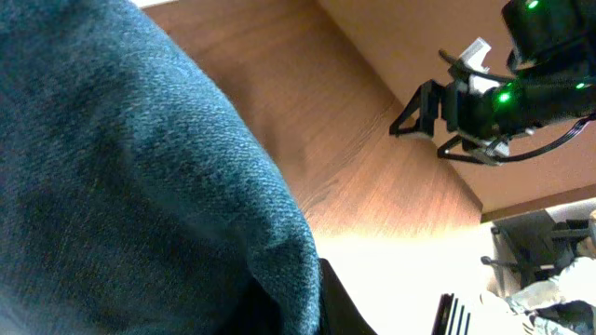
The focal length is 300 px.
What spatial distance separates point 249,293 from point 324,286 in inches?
0.72

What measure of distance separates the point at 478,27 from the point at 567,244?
2.361 m

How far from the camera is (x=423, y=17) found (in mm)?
670

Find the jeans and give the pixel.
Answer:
(131, 186)

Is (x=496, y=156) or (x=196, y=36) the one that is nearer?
(x=496, y=156)

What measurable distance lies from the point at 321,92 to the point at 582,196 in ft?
2.131

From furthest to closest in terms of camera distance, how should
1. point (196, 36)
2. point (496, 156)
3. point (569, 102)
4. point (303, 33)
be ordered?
point (303, 33) → point (196, 36) → point (496, 156) → point (569, 102)

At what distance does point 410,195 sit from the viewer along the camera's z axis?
0.662m

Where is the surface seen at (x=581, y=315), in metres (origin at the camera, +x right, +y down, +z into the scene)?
(1.673, 0.871, 1.773)

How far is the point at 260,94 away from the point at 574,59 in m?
0.411

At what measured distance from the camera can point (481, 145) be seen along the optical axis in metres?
0.352

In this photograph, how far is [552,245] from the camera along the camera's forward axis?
226.9 cm

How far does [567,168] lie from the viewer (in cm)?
67.9

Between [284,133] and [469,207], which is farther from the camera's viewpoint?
[469,207]

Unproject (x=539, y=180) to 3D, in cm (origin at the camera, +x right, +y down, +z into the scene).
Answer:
(58.4, 3.0, 72.3)

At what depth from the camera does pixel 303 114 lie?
1.878 ft

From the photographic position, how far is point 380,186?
2.033ft

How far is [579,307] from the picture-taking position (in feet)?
5.858
